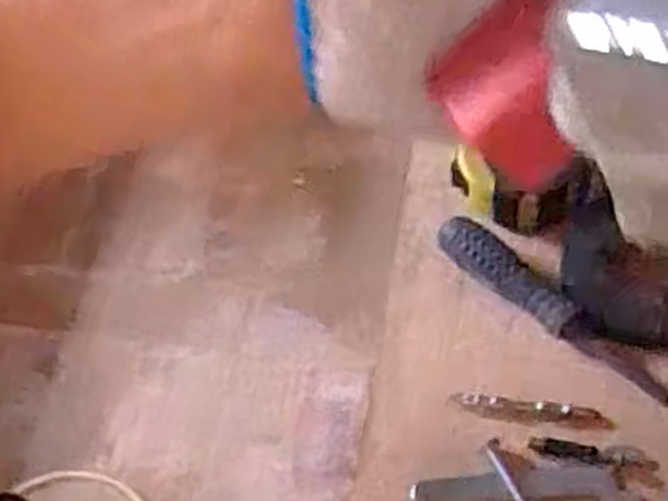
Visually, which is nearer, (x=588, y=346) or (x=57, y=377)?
(x=588, y=346)

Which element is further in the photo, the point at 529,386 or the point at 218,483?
the point at 218,483

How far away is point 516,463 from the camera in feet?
1.338

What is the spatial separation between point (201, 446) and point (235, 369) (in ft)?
0.488

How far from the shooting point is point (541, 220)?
0.465 m

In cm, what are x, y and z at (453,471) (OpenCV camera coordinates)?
(5.2, 9.5, 41.1)

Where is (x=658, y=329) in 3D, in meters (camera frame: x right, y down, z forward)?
(0.143, 0.035, 0.418)

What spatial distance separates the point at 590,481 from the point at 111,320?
1.474 meters

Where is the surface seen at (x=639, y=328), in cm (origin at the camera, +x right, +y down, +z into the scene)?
(13.7, 3.5, 42.2)

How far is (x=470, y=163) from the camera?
459 mm

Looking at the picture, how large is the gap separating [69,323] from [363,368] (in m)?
0.551

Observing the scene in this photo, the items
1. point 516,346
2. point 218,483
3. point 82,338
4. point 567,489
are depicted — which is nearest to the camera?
point 567,489

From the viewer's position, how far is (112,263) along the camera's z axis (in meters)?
1.815

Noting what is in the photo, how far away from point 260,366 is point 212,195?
423 mm

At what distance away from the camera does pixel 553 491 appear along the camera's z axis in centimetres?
39.8

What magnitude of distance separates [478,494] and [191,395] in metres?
1.329

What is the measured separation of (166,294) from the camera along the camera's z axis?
5.840 ft

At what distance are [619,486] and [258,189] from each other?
1.586 meters

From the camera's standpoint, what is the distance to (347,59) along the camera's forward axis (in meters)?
0.227

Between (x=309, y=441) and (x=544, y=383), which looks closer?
(x=544, y=383)

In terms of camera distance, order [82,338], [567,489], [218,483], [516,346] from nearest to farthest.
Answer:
[567,489] < [516,346] < [218,483] < [82,338]

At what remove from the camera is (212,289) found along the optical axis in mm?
1777

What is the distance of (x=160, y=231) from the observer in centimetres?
182.5
